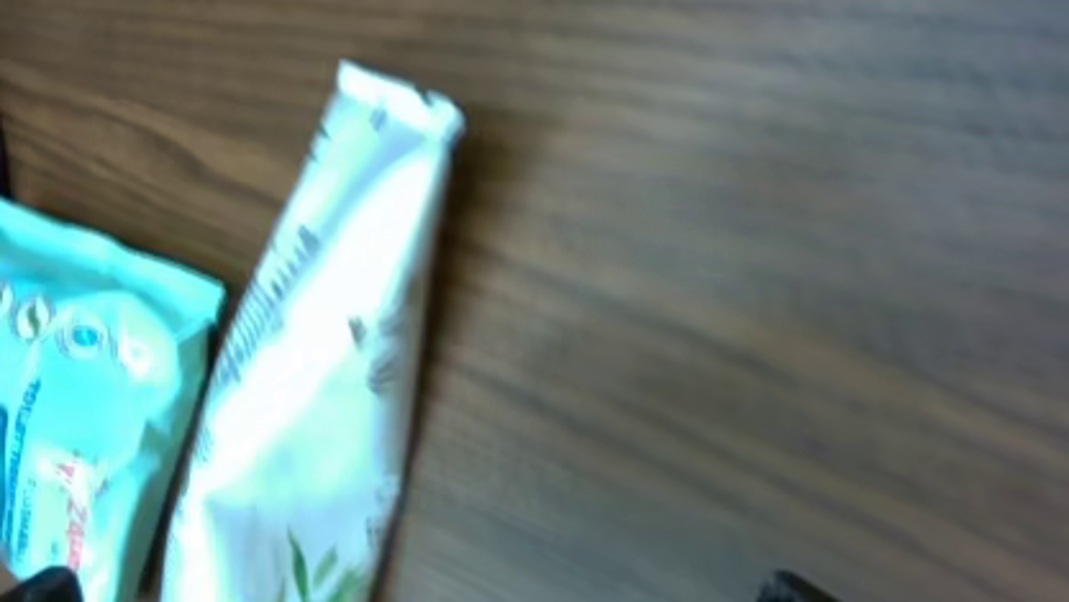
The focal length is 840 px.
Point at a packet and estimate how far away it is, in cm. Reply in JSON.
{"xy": [285, 505], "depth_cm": 20.2}
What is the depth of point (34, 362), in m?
0.235
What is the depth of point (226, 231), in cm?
24.2
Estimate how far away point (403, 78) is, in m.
0.215
